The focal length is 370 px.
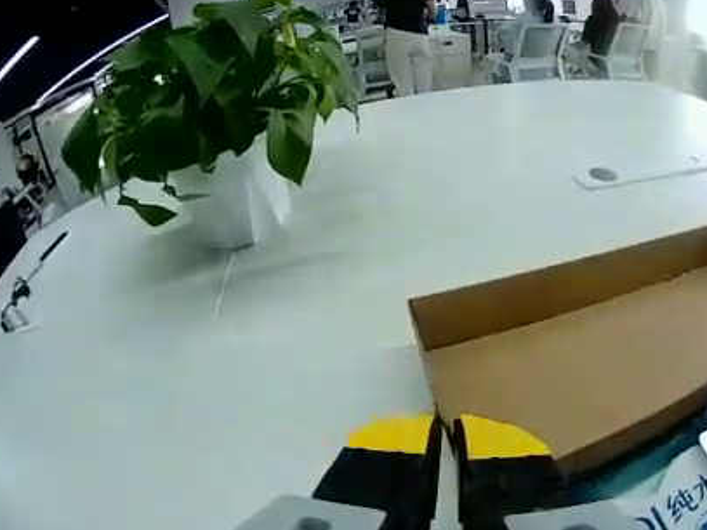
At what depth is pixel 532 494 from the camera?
0.199ft

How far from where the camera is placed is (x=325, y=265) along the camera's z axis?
390mm

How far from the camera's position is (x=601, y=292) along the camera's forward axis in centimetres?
21.9

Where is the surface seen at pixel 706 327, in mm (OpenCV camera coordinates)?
(204, 43, 139)

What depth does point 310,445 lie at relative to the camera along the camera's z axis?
23.5 cm

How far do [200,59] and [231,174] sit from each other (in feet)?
0.466

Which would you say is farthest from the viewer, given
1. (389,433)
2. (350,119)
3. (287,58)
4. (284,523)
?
(350,119)

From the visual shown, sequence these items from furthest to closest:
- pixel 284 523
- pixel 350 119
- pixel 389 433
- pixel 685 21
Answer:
pixel 685 21 > pixel 350 119 > pixel 389 433 > pixel 284 523

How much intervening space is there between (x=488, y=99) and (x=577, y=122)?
24.4 centimetres

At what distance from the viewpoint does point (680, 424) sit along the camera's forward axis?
11.9cm

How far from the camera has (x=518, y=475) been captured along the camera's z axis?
69 millimetres

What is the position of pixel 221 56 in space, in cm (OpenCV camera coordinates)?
(-12.9, -17.6, 27.2)

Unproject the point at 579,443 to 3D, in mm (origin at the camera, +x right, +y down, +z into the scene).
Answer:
(82, 72, 110)

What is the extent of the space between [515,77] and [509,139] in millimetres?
2063

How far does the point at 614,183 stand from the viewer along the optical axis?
380 millimetres

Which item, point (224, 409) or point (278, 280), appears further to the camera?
point (278, 280)

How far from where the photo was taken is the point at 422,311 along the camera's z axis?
0.760 ft

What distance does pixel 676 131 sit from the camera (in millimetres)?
472

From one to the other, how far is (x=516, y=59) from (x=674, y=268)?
7.932 feet

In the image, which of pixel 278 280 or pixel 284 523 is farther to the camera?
pixel 278 280

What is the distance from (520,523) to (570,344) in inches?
6.57

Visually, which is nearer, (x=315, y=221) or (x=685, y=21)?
(x=315, y=221)

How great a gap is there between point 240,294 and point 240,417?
5.96 inches
